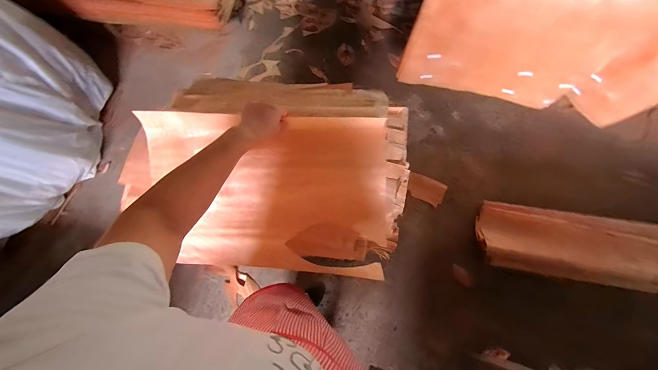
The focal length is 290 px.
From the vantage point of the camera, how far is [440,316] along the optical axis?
4.238ft

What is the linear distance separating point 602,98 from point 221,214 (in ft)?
6.286

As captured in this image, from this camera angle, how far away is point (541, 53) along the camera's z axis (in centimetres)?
130.7

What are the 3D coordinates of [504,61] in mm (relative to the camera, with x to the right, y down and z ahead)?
(849, -598, 1380)

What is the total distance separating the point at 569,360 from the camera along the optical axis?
5.118 feet

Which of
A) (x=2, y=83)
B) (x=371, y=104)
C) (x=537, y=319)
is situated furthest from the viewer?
(x=537, y=319)

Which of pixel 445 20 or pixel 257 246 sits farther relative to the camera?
pixel 445 20

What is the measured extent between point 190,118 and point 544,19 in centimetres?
139.5

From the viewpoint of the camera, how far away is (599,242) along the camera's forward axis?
131.4 centimetres

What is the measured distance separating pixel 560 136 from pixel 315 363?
2235mm

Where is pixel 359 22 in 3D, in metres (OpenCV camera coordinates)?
(0.200, -1.072, 1.887)

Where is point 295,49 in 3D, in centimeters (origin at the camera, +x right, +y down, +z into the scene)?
(-21.3, -86.8, 182.5)

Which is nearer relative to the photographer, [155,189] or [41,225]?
[155,189]

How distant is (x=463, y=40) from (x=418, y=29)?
22.5cm

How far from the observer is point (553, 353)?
164.7 centimetres

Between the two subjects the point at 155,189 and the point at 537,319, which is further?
the point at 537,319

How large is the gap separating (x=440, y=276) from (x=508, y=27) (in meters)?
1.147

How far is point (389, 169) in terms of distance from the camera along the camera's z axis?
2.580 feet

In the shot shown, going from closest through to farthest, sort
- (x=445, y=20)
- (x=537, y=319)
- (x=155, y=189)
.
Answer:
(x=155, y=189), (x=445, y=20), (x=537, y=319)

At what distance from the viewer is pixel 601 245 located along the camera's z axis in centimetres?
131.3

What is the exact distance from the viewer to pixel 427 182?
58.96 inches

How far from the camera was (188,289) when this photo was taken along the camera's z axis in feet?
4.359

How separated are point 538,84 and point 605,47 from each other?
26.6 cm
